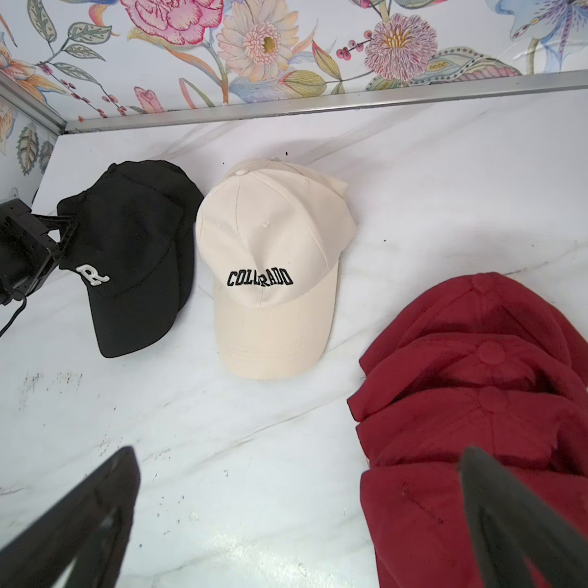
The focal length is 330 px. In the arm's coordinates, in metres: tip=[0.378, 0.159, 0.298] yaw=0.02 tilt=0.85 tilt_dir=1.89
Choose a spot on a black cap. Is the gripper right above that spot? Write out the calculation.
Black cap: pixel (127, 241)
Going straight down, the gripper lands at: (378, 426)
Error right in the image: about -0.324 m
Error up in the image: about 0.215 m
Image right, in the arm's axes = (cos(yaw), sin(yaw)) = (cos(0.02), sin(0.02)) = (1.000, 0.020)
Image up, in the arm's axes = (-sin(yaw), cos(yaw)) = (-0.020, 1.000)
Move = error right * image right + error up * image up = -0.324 * (1.000, 0.020) + 0.215 * (-0.020, 1.000) = (-0.328, 0.209) m
Target = tip + move = (0.378, 0.159) + (-0.328, 0.209) = (0.050, 0.368) m
Distance to move = sqrt((-0.328)^2 + 0.209^2) = 0.389 m
Lined up (within 0.02 m)? 0.389 >= 0.02, so no
